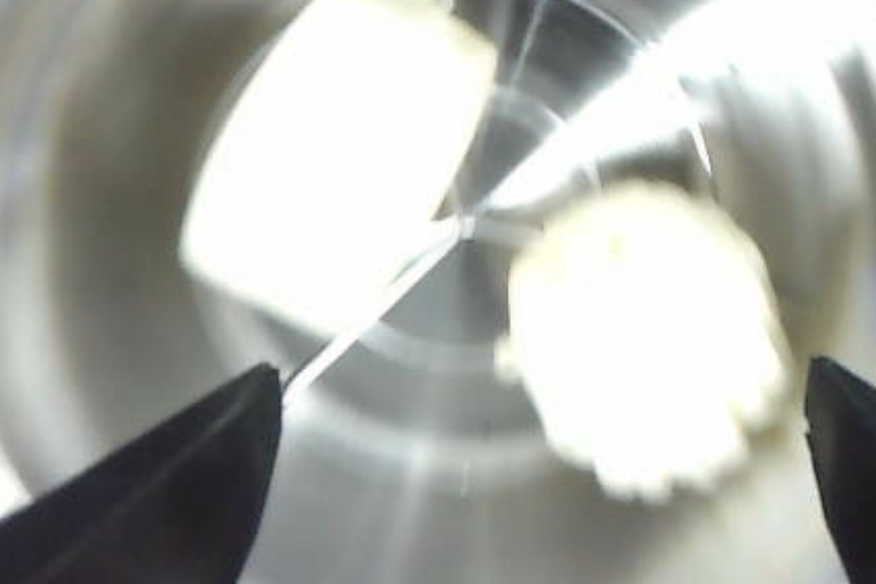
Query: Any idea how wide the rounded pleated bun located at <653, 339> is (meters)?
Result: Approx. 0.051 meters
Query: Find the distance between the rounded pleated bun located at <653, 339> and the camera. Measure in meters.
Result: Approx. 0.166 meters
Query: Measure the rounded pleated bun located at <653, 339> to the smooth cream loaf-shaped bun located at <335, 155>, straight line. Measure in meters.
Result: Approx. 0.064 meters
